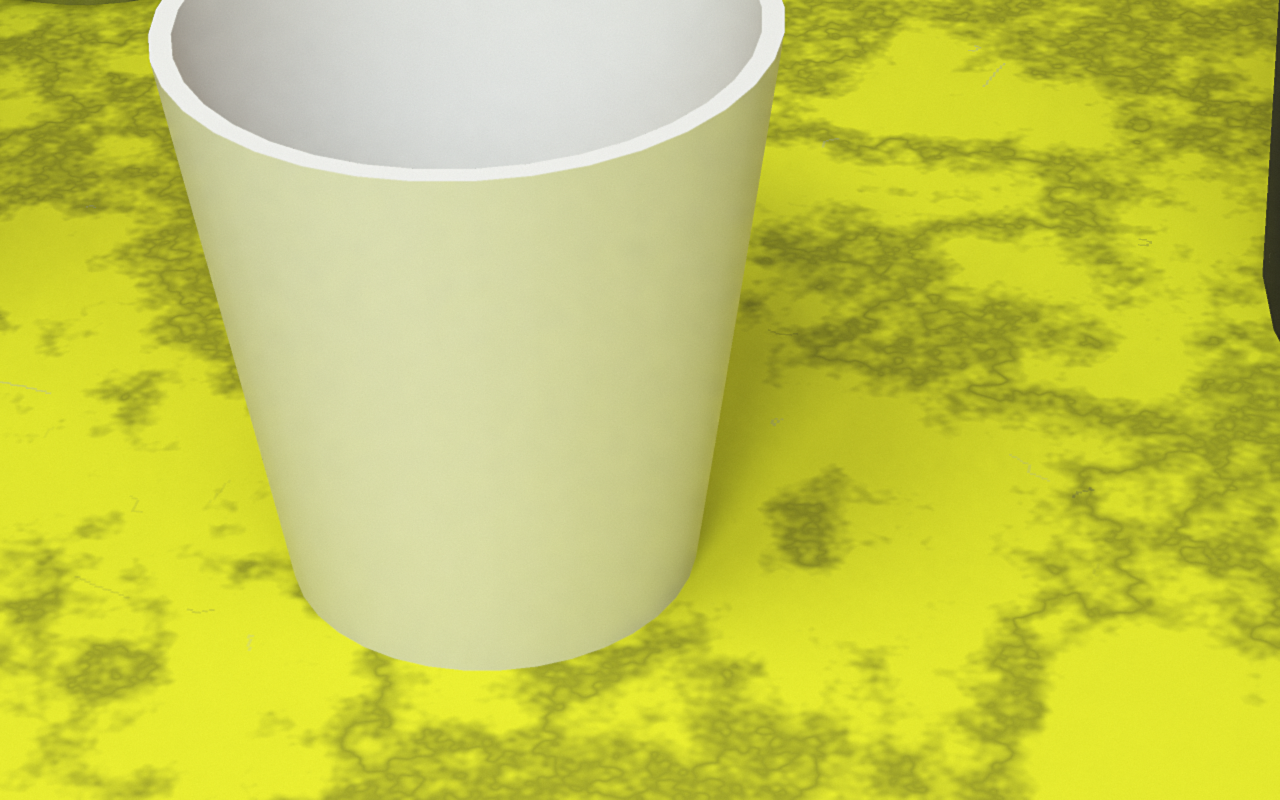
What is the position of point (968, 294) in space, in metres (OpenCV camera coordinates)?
(0.054, -0.017, 0.580)

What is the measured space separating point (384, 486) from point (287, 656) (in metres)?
0.04

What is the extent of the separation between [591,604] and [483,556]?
0.066ft

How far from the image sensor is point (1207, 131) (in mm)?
623

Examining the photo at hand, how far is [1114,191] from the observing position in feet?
1.99

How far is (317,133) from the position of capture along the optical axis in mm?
515

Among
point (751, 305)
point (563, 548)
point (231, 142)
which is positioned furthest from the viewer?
point (751, 305)

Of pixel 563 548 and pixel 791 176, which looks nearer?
pixel 563 548

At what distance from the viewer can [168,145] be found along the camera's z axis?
627 millimetres

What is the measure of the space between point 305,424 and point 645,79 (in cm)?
7.5

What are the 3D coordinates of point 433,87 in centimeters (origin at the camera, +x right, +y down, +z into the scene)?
(-3.0, -4.6, 52.1)

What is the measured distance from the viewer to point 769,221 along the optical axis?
0.60 metres

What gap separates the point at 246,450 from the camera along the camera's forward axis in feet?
1.79

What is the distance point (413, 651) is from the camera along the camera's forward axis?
0.50m

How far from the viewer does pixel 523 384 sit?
1.524ft

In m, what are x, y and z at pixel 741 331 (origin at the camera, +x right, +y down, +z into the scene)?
(0.016, -0.011, 0.572)

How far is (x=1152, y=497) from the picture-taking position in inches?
20.94

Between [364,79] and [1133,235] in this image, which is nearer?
[364,79]

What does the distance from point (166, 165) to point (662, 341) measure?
17.5 cm

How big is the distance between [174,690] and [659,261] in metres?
0.10

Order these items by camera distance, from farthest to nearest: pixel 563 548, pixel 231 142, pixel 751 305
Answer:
pixel 751 305
pixel 563 548
pixel 231 142

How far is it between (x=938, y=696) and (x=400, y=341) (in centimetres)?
9.4
